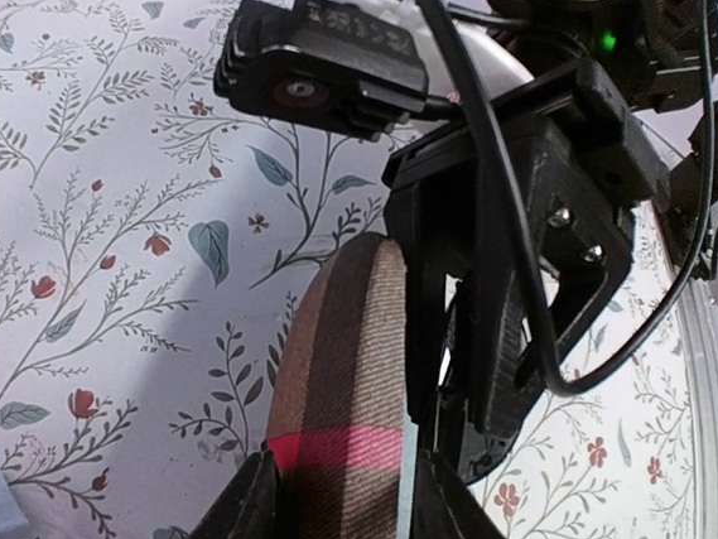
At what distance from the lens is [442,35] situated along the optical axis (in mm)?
71

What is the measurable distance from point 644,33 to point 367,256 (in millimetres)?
159

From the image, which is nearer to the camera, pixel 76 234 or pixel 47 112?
pixel 76 234

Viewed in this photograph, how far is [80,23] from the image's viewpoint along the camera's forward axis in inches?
9.09

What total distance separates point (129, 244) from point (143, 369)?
5.8 centimetres

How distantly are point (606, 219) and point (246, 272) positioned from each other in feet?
0.479

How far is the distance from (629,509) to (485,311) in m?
0.201

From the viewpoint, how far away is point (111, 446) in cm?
13.0

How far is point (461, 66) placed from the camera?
2.80 inches

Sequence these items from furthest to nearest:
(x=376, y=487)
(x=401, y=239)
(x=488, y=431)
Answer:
(x=401, y=239)
(x=488, y=431)
(x=376, y=487)

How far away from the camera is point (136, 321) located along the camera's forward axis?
0.158 meters

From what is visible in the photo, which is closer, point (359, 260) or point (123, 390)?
point (359, 260)

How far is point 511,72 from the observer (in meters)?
0.120

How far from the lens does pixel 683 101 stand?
6.43 inches

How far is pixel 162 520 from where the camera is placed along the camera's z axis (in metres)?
0.124

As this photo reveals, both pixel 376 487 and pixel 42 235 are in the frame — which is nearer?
pixel 376 487

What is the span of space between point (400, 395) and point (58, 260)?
0.155 metres

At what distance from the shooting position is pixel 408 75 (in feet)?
0.339

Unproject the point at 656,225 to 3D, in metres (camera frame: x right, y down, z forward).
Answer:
(0.313, -0.043, 0.377)

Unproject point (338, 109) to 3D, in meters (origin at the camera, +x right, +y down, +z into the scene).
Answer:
(-0.005, -0.045, 0.114)

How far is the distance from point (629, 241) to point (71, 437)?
0.691ft

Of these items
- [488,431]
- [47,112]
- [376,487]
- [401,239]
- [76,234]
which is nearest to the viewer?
[376,487]

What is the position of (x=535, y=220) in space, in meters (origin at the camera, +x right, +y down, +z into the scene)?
(0.045, -0.012, 0.103)
